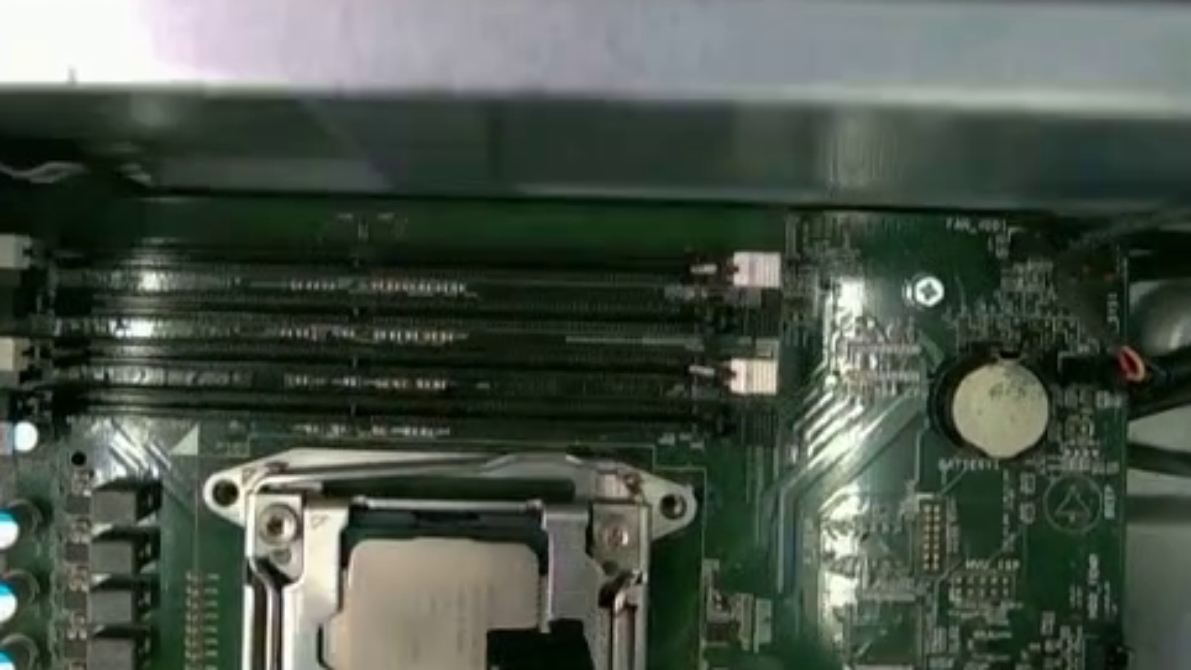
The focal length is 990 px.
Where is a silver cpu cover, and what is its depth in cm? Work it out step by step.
Location: (384, 555)
Edges: (245, 611), (646, 611)
Size in pixels = 646 - 245 = 401 px
Physical size ≈ 8.2 cm
Distance = focal length · physical size / size in pixels = 990 · 8.2 / 401 = 20.2 cm
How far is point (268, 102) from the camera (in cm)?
6.0
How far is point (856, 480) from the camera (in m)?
0.205
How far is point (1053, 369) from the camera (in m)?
0.205
